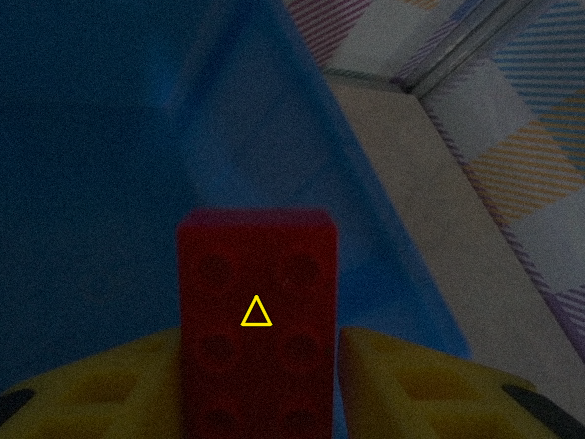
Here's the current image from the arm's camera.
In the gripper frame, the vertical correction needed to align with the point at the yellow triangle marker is 2.1 cm up.
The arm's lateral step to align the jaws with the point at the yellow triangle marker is 0.2 cm to the left.
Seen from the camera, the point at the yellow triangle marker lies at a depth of 7.4 cm.
